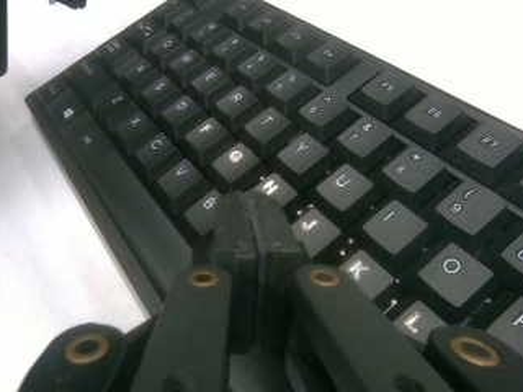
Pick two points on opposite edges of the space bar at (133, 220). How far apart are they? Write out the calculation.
Physical span ≈ 1.5 cm
Edge pixels: (120, 229), (155, 206)
Span in the image = √((155 − 120)² + (229 − 206)²) = 42 px
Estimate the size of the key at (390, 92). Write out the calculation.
Physical span ≈ 1.6 cm
Edge pixels: (367, 110), (405, 81)
Span in the image = √((405 − 367)² + (110 − 81)²) = 48 px
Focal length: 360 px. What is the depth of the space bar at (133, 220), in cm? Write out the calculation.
Distance from the camera = focal length × physical span ÷ span in the image = 360 × 1.5 ÷ 42 = 12.9 cm
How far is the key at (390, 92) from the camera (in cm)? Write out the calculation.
Distance from the camera = focal length × physical span ÷ span in the image = 360 × 1.6 ÷ 48 = 12.0 cm
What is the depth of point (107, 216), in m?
0.137
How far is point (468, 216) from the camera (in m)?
0.099
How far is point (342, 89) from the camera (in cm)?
13.8
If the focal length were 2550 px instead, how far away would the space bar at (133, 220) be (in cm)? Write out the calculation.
Distance from the camera = focal length × physical span ÷ span in the image = 2550 × 1.5 ÷ 42 = 91.1 cm
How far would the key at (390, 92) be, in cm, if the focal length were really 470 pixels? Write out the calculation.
Distance from the camera = focal length × physical span ÷ span in the image = 470 × 1.6 ÷ 48 = 15.7 cm
